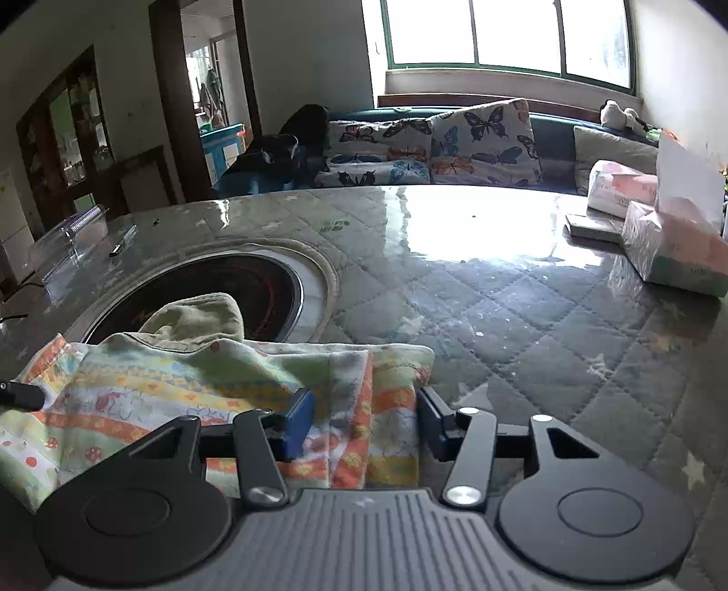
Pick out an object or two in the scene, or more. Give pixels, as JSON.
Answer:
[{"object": "tissue packs", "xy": [674, 246]}]

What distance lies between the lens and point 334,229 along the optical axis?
1.225 feet

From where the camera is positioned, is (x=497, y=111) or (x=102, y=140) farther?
(x=102, y=140)

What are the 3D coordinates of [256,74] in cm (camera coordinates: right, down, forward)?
(-70.6, -159.0, 174.0)

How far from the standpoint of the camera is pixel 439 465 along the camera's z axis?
14.2 cm

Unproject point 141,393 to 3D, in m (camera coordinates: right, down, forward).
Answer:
(-0.133, 0.047, 0.168)

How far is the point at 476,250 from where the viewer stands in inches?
11.98

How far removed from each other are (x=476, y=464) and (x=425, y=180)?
5.448 ft

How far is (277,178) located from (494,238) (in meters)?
1.37

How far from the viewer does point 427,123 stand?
156.7cm

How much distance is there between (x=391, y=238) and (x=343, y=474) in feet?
0.84

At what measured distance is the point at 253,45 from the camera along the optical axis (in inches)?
63.04

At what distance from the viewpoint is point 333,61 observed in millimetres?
1625

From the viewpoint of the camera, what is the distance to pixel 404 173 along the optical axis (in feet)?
5.15

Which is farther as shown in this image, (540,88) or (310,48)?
(540,88)

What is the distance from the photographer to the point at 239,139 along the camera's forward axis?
3255mm

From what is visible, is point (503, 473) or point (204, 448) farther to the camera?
point (503, 473)

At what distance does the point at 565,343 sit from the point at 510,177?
163.6 cm
